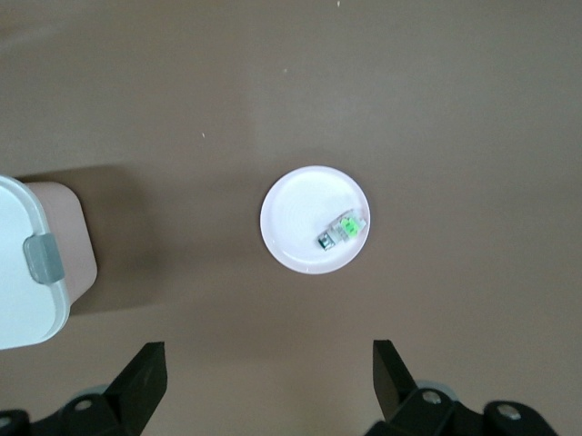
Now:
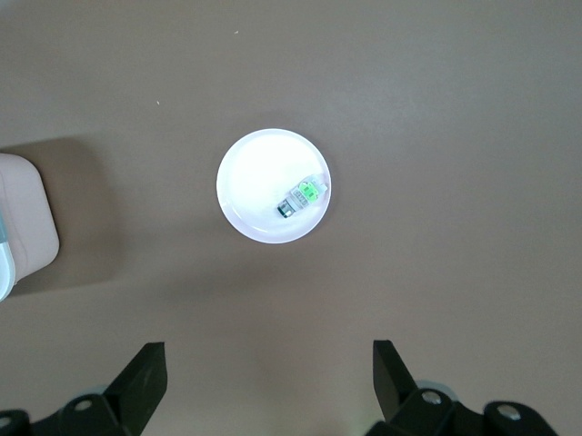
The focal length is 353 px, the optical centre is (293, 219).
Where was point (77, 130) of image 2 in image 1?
[119, 158]
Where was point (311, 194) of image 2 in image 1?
[352, 230]
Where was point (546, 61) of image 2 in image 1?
[571, 113]
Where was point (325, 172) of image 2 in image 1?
[364, 207]
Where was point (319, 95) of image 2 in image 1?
[362, 135]
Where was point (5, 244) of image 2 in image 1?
[63, 280]
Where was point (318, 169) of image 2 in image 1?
[357, 204]
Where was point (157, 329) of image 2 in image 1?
[192, 349]
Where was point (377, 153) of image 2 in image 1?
[414, 191]
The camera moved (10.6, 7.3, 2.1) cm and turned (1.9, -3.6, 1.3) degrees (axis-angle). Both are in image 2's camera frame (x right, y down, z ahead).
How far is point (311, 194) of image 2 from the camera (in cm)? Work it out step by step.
Same point in image 1: (352, 230)
Lens distortion: small
Without the rotation = (352, 230) rotated by (-1.9, 3.6, -1.3) degrees = (376, 240)
Disparity in x = 376 − 311 = 65 px
Pixels from centre = 376 − 293 = 83 px
Depth = (focal length × move right − pixels from centre × move ahead) / disparity = (353 × 10.6 − 83 × 2.1) / 65 = (3741.8 − 174.3) / 65 = 3567.5 / 65 = 54.9 cm
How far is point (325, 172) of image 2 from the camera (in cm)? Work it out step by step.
Same point in image 1: (364, 207)
Lens distortion: small
Without the rotation = (364, 207) rotated by (-1.9, 3.6, -1.3) degrees = (387, 217)
Disparity in x = 387 − 325 = 62 px
Pixels from centre = 387 − 293 = 94 px
Depth = (focal length × move right − pixels from centre × move ahead) / disparity = (353 × 10.6 − 94 × 2.1) / 62 = (3741.8 − 197.4) / 62 = 3544.4 / 62 = 57.2 cm
